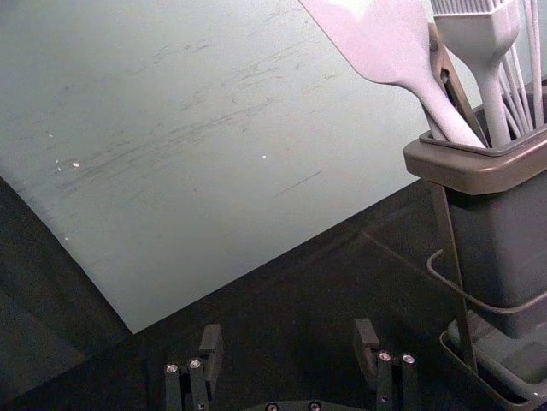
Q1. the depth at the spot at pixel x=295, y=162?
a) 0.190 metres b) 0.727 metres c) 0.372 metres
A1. b

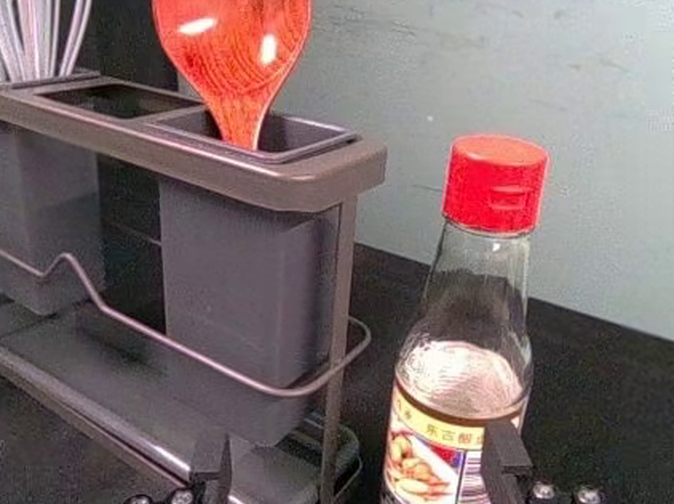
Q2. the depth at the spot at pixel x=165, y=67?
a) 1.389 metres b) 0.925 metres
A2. b

